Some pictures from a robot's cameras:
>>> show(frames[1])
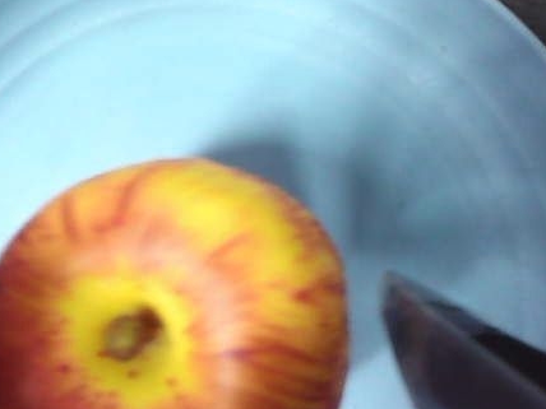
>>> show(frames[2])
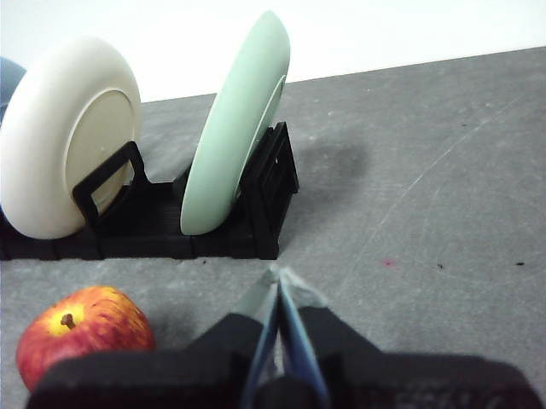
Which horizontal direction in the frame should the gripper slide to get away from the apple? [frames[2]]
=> right
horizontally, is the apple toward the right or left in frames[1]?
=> left
